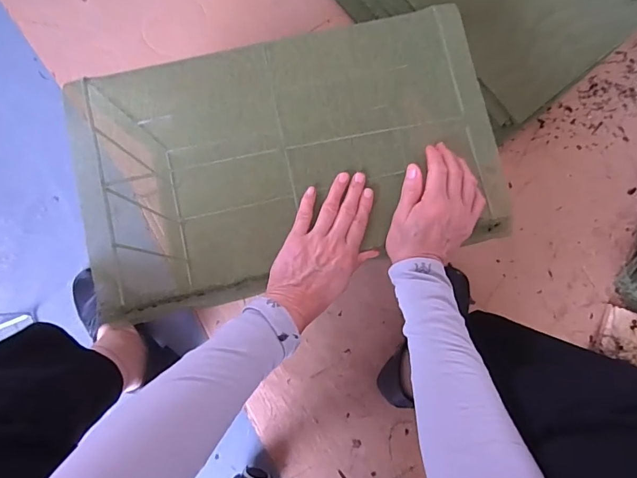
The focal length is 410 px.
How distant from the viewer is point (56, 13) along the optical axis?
2.502ft

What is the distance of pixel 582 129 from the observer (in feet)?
2.437

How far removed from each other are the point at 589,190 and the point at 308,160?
55.7cm

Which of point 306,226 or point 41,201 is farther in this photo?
point 41,201

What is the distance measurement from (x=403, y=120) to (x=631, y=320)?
545 mm

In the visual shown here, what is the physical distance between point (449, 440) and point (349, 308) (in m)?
0.379

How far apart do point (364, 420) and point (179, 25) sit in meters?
0.776

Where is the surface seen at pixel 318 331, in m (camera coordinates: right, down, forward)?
(0.001, 0.157, 0.702)

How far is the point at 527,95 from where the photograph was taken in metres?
0.687

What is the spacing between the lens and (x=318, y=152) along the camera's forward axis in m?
0.463

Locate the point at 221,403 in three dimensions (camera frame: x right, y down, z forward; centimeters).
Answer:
(-7.6, 13.0, 32.9)

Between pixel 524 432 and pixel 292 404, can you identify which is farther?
pixel 292 404

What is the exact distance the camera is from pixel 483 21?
2.321ft

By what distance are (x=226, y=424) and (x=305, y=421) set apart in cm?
38.0

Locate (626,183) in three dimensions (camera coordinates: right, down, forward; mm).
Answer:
(546, -98, 726)

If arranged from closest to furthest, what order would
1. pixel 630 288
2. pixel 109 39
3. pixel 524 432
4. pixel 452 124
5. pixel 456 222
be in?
1. pixel 524 432
2. pixel 456 222
3. pixel 452 124
4. pixel 630 288
5. pixel 109 39

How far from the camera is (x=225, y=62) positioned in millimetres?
470

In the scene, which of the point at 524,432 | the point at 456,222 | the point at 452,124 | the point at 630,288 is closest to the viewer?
the point at 524,432

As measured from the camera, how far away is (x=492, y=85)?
701mm

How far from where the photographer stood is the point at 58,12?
30.00 inches

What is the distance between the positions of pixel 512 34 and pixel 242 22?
478 millimetres

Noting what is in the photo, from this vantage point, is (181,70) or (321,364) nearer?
(181,70)

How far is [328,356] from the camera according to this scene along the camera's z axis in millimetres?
696
